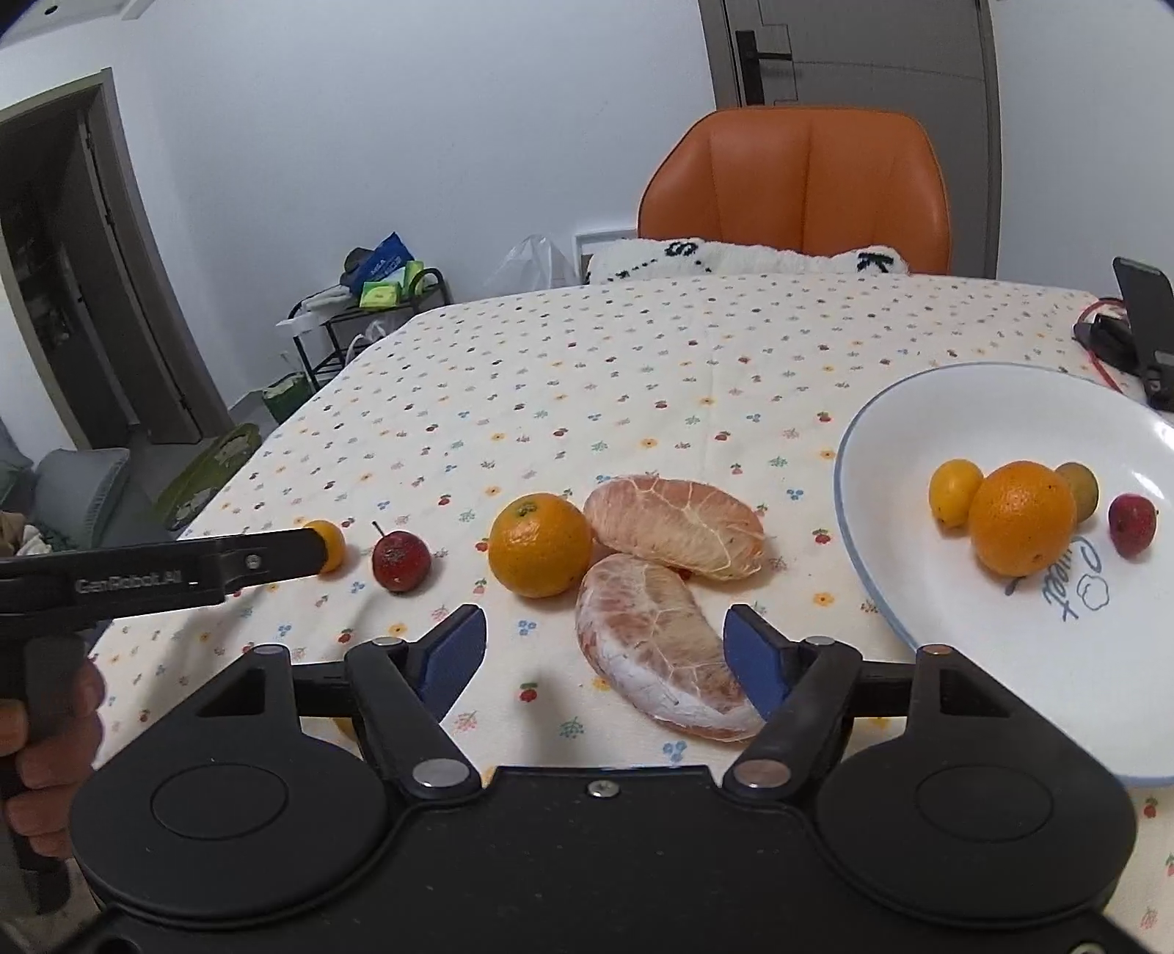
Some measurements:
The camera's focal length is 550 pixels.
Which one's nearer, the red fruit @ (401, 561) or the soft peeled segment @ (646, 637)? soft peeled segment
open gripper how much for the orange @ (540, 541)? In centimetres, please. Round it. Just the number. 4
